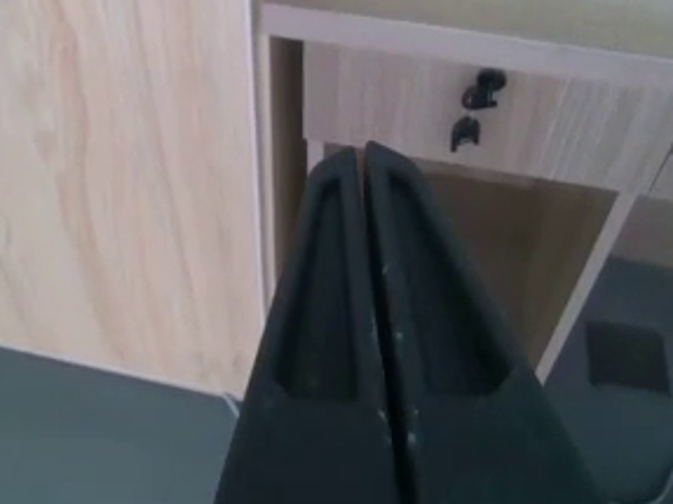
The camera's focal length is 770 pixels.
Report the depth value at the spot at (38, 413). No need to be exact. About 109 centimetres
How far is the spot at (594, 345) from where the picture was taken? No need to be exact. About 123 centimetres
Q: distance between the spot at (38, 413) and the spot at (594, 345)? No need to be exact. About 85 centimetres
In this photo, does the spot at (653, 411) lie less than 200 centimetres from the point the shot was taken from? Yep
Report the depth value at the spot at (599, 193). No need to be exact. About 76 centimetres
